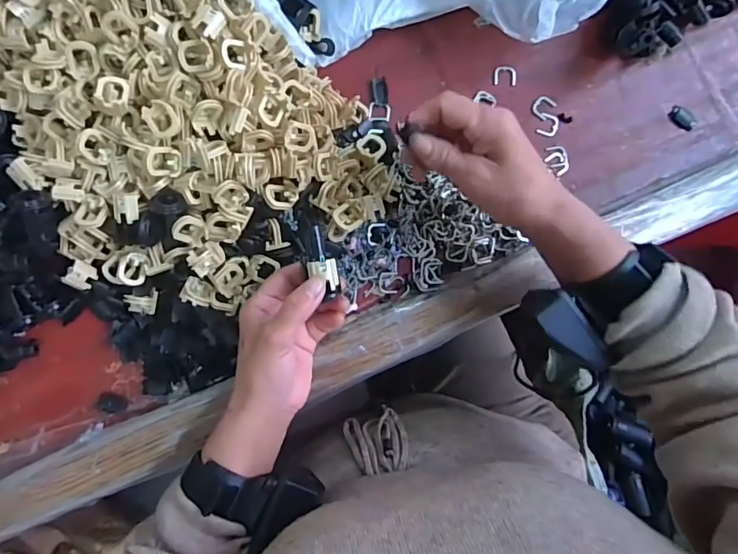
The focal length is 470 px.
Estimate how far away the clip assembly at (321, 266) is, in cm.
33.8
